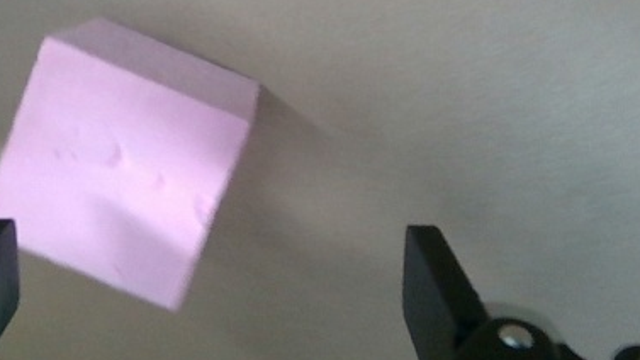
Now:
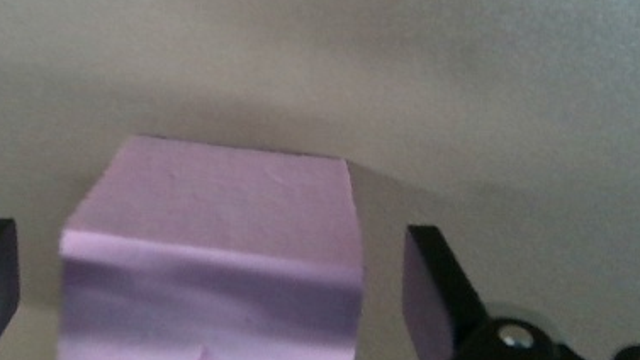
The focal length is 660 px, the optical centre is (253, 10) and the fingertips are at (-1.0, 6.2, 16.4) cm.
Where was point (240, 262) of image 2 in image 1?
[163, 93]
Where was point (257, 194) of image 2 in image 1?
[186, 71]
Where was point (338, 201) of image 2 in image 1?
[244, 93]
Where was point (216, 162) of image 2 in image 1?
[161, 50]
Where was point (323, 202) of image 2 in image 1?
[232, 90]
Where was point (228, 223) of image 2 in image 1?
[161, 74]
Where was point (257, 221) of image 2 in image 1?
[182, 80]
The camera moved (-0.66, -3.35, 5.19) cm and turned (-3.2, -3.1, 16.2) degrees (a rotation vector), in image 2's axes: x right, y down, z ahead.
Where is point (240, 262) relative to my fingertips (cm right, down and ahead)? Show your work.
Same point in image 1: (163, 93)
Lens distortion: small
Without the rotation = (163, 93) rotated by (3.2, 3.1, -16.2) degrees = (220, 72)
Disparity in y = 72 - 262 = -190 px
Pixels from centre = 72 - 10 = 62 px
Depth = (focal length * move down - pixels from centre * move ahead) / disparity = (660 * (-3.35) - 62 * 5.19) / (-190) = (-2211 - 321.78) / (-190) = -2532.78 / (-190) = 13.3 cm
Right of the camera = (x - centre x) * depth / focal length = (240 - 253) * 13.3 / 660 = -0.3 cm
Down from the camera = (y - centre y) * depth / focal length = (262 - 10) * 13.3 / 660 = 5.1 cm
From the fingertips = (right, down, depth) - fingertips = (-0.3, 5.1, 13.3) - (-1.0, 6.2, 16.4) = (0.7, -1.1, -3.1) cm
Between the fingers? maybe
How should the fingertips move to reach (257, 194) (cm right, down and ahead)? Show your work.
Same point in image 1: (186, 71)
Lens distortion: small
Without the rotation = (186, 71) rotated by (3.2, 3.1, -16.2) degrees = (236, 45)
Disparity in y = 45 - 194 = -149 px
Pixels from centre = 45 - 10 = 35 px
Depth = (focal length * move down - pixels from centre * move ahead) / disparity = (660 * (-3.35) - 35 * 5.19) / (-149) = (-2211 - 181.65) / (-149) = -2392.65 / (-149) = 16.1 cm
Right of the camera = (x - centre x) * depth / focal length = (257 - 253) * 16.1 / 660 = 0.1 cm
Down from the camera = (y - centre y) * depth / focal length = (194 - 10) * 16.1 / 660 = 4.5 cm
From the fingertips = (right, down, depth) - fingertips = (0.1, 4.5, 16.1) - (-1.0, 6.2, 16.4) = (1.1, -1.7, -0.3) cm
Between the fingers? maybe
